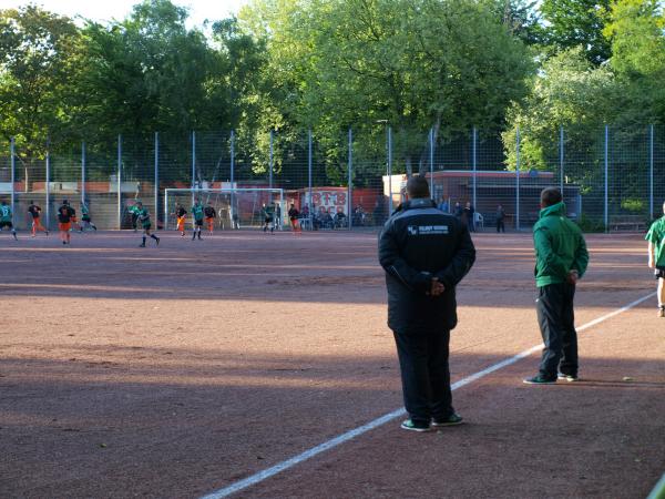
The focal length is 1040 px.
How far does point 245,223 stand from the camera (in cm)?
6319

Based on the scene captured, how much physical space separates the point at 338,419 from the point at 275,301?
10243 mm

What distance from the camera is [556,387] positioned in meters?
9.52

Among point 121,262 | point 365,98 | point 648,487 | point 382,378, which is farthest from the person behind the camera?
point 365,98

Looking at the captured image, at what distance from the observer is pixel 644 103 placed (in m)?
69.2

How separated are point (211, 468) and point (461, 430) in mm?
2067

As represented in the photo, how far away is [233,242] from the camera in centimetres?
4494

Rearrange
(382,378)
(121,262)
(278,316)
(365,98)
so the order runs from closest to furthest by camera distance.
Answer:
(382,378) → (278,316) → (121,262) → (365,98)

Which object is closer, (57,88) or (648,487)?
(648,487)

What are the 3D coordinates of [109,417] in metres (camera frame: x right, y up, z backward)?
(-1.77, -1.33, -8.20)

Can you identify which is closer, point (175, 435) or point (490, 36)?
point (175, 435)

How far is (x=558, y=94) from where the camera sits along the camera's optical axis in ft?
236

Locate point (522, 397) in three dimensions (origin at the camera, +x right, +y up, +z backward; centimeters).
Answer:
(164, -128, -897)

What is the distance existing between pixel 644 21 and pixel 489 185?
2312 centimetres

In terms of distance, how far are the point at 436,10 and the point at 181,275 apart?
4604cm

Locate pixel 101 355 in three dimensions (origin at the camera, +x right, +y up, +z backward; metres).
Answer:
(-2.59, -1.19, -11.62)

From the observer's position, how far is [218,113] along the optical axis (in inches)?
2761

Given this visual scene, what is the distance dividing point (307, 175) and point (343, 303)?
45.9m

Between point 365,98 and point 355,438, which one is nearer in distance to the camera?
point 355,438

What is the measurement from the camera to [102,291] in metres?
20.4

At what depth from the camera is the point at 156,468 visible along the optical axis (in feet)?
21.6

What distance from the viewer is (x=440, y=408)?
25.7 ft

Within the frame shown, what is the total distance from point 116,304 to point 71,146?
181 ft
